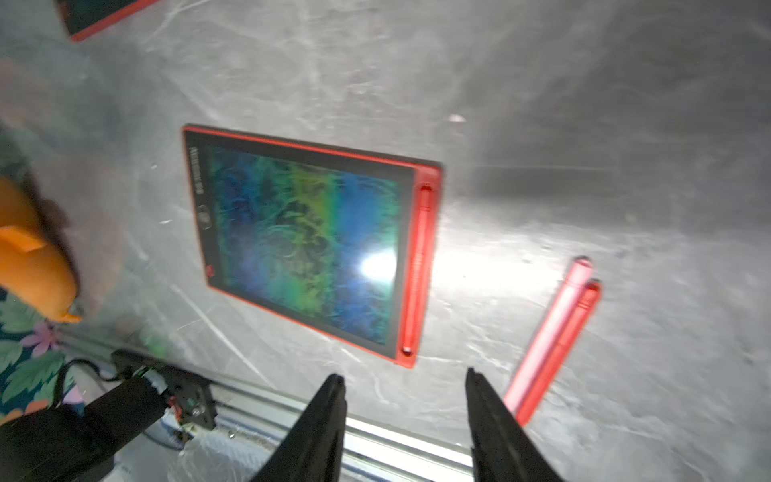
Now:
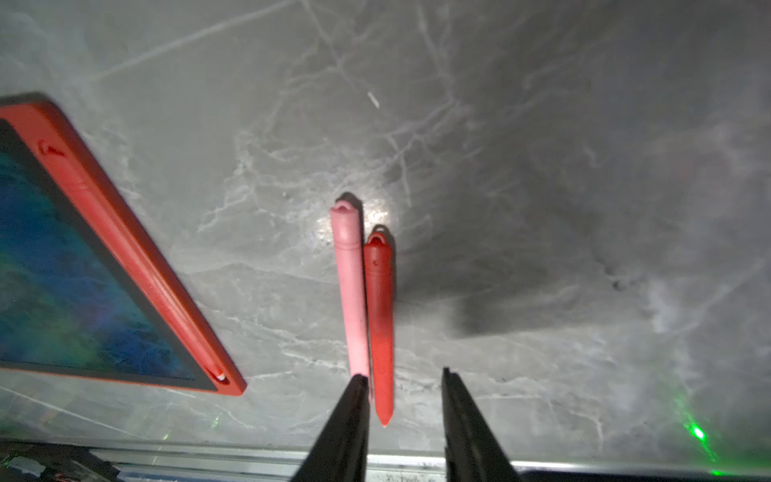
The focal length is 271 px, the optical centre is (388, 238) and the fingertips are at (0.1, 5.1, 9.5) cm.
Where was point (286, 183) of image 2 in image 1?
[551, 241]
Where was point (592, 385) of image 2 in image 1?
[711, 440]
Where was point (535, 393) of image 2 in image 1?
[659, 435]
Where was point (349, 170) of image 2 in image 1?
[595, 245]
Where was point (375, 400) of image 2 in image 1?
[522, 403]
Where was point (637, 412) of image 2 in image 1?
[743, 476]
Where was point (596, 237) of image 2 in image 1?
[741, 323]
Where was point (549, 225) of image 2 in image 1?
[712, 309]
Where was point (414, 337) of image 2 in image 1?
[581, 360]
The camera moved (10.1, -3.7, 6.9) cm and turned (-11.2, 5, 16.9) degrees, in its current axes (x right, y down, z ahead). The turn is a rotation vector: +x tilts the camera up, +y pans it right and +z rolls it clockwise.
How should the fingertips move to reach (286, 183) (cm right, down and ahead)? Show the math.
Same point in image 1: (551, 241)
Lens distortion: small
With the camera's turn undone = (551, 241) rotated by (11.2, -5, -16.9) degrees = (512, 145)
Shift in x = 512 - 286 = 226 px
Pixels from centre = 512 - 388 = 124 px
Depth = (focal length × move right - pixels from centre × move ahead) / shift = (271 × 10.1 - 124 × 6.9) / 226 = (2737.1 - 855.6) / 226 = 1881.5 / 226 = 8.3 cm
Right of the camera = (x - centre x) × depth / focal length = (286 - 388) × 8.3 / 271 = -3.1 cm
Down from the camera = (y - centre y) × depth / focal length = (183 - 238) × 8.3 / 271 = -1.7 cm
Offset = (right, down, depth) - fingertips = (-3.1, -1.7, 8.3) - (0.1, 5.1, 9.5) = (-3.2, -6.8, -1.2) cm
Between the fingers? no
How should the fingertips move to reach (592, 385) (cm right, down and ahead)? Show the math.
Same point in image 1: (711, 440)
Lens distortion: small
With the camera's turn undone = (711, 440) rotated by (11.2, -5, -16.9) degrees = (667, 276)
Shift in y = 276 - 385 = -109 px
Pixels from centre = 276 - 238 = 38 px
Depth = (focal length × move down - pixels from centre × move ahead) / shift = (271 × (-3.7) - 38 × 6.9) / (-109) = (-1002.7 - 262.2) / (-109) = -1264.9 / (-109) = 11.6 cm
Right of the camera ≈ 8.8 cm
Down from the camera ≈ 5.9 cm
Offset = (right, down, depth) - fingertips = (8.8, 5.9, 11.6) - (0.1, 5.1, 9.5) = (8.7, 0.8, 2.1) cm
Between the fingers? no
